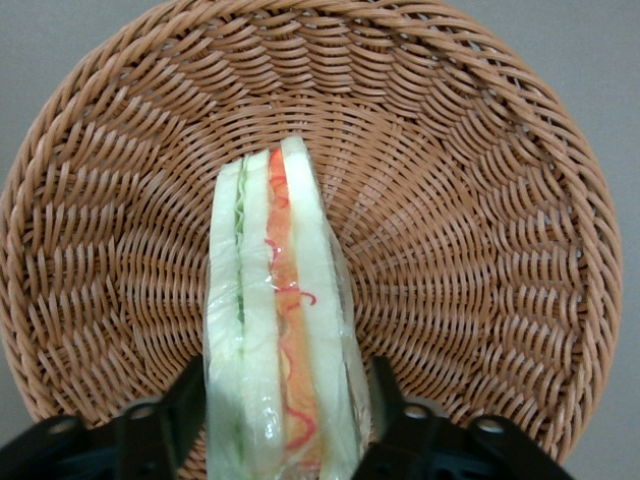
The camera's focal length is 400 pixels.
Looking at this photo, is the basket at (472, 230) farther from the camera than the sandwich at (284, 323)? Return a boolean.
True

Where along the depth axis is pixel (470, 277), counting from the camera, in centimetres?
Looks like 21.5cm.

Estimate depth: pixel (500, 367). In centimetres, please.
I'd say 21.3cm.

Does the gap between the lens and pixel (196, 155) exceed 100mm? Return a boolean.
True

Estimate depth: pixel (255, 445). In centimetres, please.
It's roughly 12.1cm from the lens.

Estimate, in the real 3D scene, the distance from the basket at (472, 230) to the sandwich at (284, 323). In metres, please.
Approximately 0.126m.

